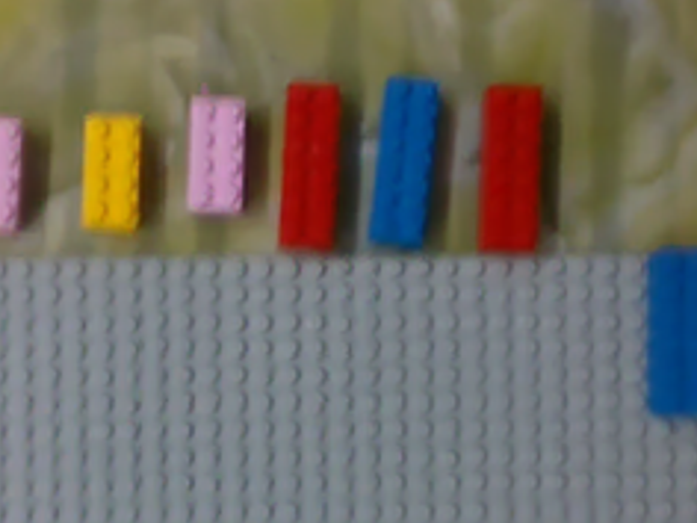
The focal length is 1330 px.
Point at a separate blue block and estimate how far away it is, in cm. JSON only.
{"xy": [683, 314], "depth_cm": 37.6}
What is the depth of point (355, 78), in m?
0.386
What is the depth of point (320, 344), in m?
0.383
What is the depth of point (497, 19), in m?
0.388
